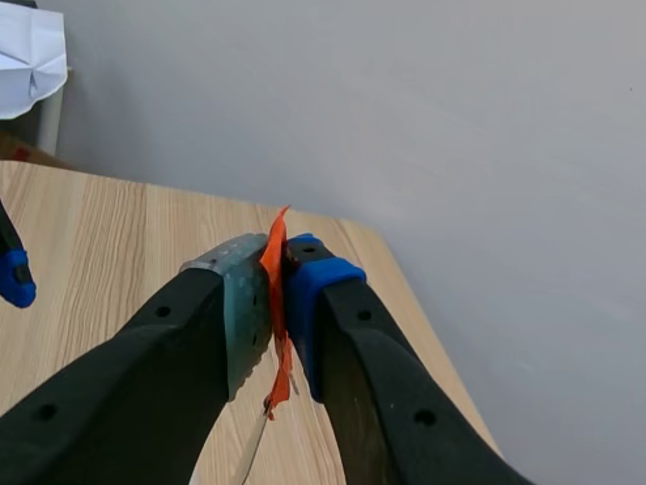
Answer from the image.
Input: How far from the camera would you say the spot at (29, 37) is? A rough figure will do.
Output: Around 79 centimetres
Input: the spot at (468, 38) further than 30 centimetres from cam
Output: Yes
Input: depth from camera for the spot at (264, 451)
A rough figure will do.
Output: Around 48 centimetres
Input: Along the viewing direction, how far away is the spot at (263, 191)? A rough figure will do.
Output: Around 92 centimetres
Input: Find the distance between the spot at (475, 353) and the camera. A rough figure will do.
Output: Around 94 centimetres
